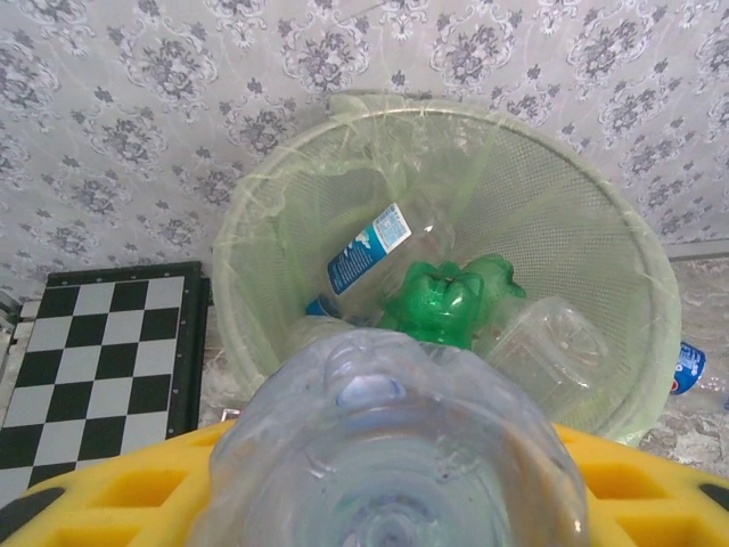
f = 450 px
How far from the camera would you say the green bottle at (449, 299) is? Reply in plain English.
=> 12.1 inches, roughly.
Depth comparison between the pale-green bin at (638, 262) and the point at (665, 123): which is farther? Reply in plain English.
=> The point at (665, 123), by depth.
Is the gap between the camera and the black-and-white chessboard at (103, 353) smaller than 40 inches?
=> yes
